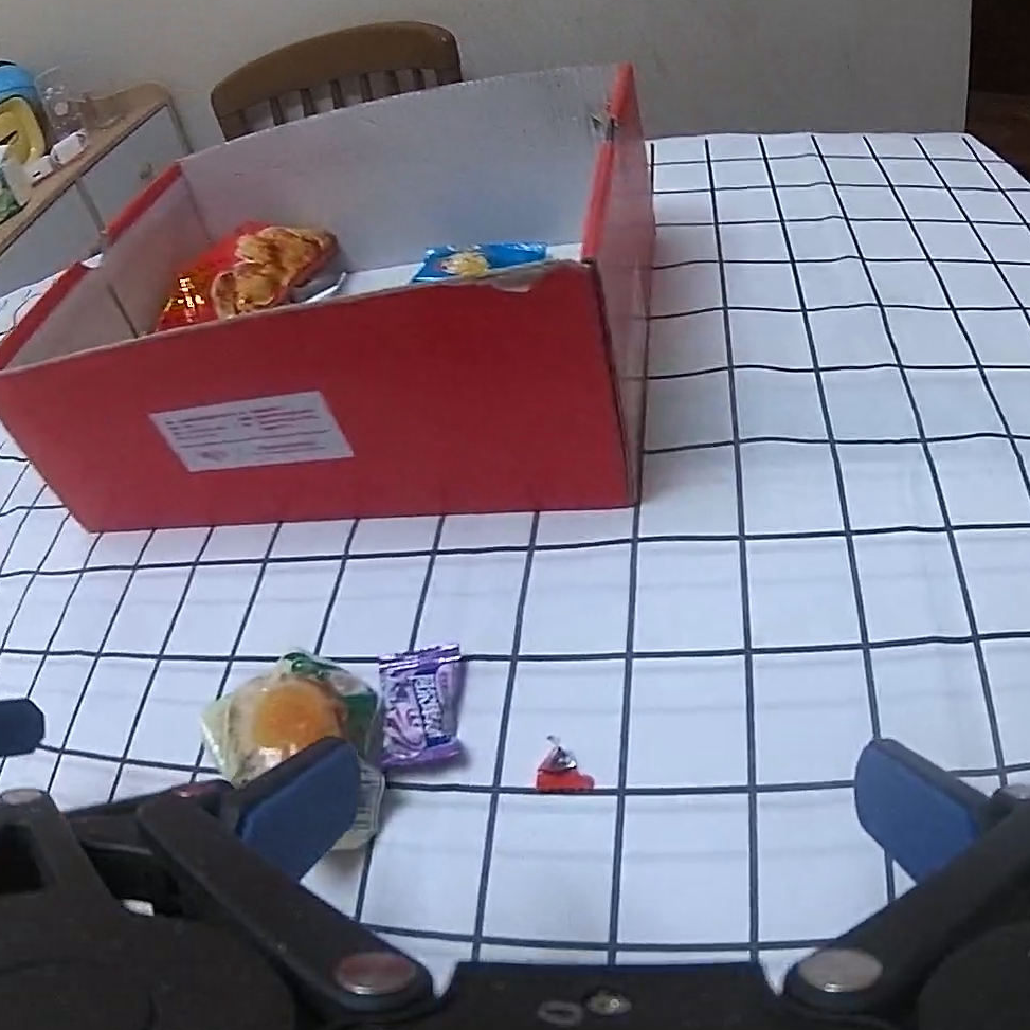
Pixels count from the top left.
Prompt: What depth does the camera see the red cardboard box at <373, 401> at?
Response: It's 258 millimetres away.

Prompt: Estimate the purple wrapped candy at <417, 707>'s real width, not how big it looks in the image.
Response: 26 millimetres, roughly.

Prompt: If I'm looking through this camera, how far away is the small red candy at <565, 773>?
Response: Its depth is about 235 millimetres.

